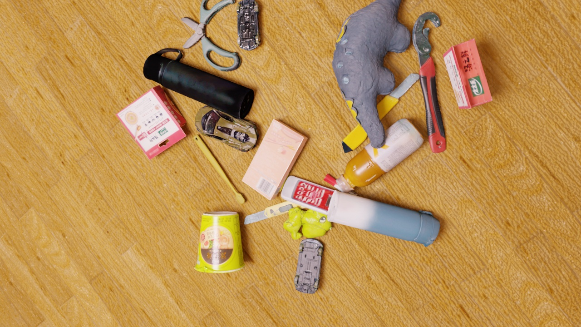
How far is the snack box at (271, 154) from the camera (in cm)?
90.0
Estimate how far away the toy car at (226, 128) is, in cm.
92.0
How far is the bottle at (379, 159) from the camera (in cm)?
83.6
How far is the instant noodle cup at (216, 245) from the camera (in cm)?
92.5
